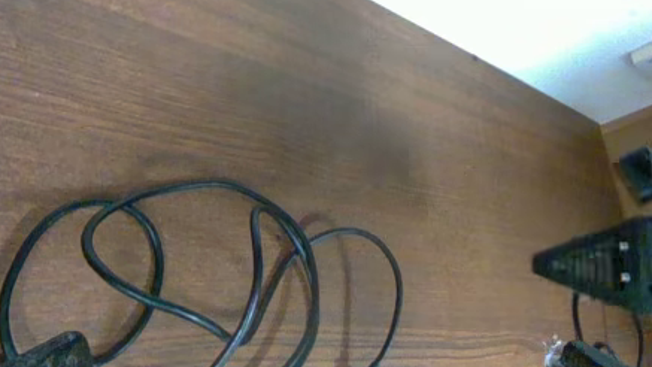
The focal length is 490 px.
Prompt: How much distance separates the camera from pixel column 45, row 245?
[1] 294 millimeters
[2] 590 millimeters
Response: [1]

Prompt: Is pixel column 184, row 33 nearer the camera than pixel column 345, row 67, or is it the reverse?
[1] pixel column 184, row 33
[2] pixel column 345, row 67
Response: [1]

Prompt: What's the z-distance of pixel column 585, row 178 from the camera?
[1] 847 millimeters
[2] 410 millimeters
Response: [1]

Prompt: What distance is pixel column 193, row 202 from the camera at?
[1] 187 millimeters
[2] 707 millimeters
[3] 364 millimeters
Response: [3]

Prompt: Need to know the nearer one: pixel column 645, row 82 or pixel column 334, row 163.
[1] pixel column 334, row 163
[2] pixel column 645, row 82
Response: [1]

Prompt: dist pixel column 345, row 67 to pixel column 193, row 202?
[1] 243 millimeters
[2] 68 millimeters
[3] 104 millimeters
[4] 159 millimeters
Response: [1]

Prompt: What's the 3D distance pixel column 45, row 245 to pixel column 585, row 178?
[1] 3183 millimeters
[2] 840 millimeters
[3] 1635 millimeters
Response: [2]

